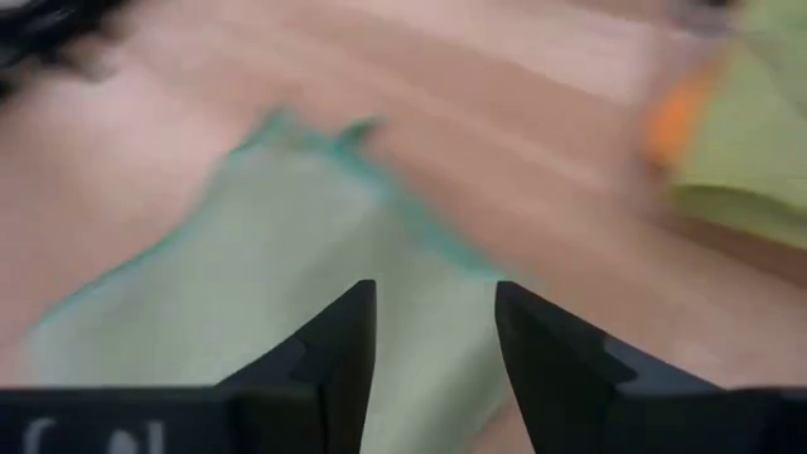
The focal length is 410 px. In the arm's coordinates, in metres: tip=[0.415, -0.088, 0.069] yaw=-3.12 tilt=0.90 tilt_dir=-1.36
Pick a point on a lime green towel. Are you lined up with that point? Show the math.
Lime green towel: pixel (740, 178)
Where the gripper would land, going straight down: (470, 357)
Gap right in the image: about 0.109 m
Gap up in the image: about 0.053 m
Image right, in the arm's axes = (cos(yaw), sin(yaw)) = (cos(-3.12), sin(-3.12)) = (-1.000, -0.022)
Image up, in the arm's axes = (-sin(yaw), cos(yaw)) = (0.022, -1.000)
Move = gap right * image right + gap up * image up = 0.109 * (-1.000, -0.022) + 0.053 * (0.022, -1.000) = (-0.108, -0.055) m
New position = tip + move = (0.415, -0.088) + (-0.108, -0.055) = (0.307, -0.143) m
Distance to move = sqrt((-0.108)^2 + (-0.055)^2) = 0.121 m
Lined up (within 0.02 m)? 0.121 >= 0.02, so no
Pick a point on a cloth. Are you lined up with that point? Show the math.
Cloth: pixel (295, 231)
Where the gripper would land, going straight down: (470, 357)
Gap right in the image: about -0.089 m
Gap up in the image: about 0.070 m
Image right, in the arm's axes = (cos(yaw), sin(yaw)) = (cos(-3.12), sin(-3.12)) = (-1.000, -0.022)
Image up, in the arm's axes = (-sin(yaw), cos(yaw)) = (0.022, -1.000)
Move = gap right * image right + gap up * image up = -0.089 * (-1.000, -0.022) + 0.070 * (0.022, -1.000) = (0.091, -0.068) m
New position = tip + move = (0.415, -0.088) + (0.091, -0.068) = (0.506, -0.156) m
Distance to move = sqrt(0.091^2 + (-0.068)^2) = 0.114 m
Lined up (within 0.02 m)? 0.114 >= 0.02, so no
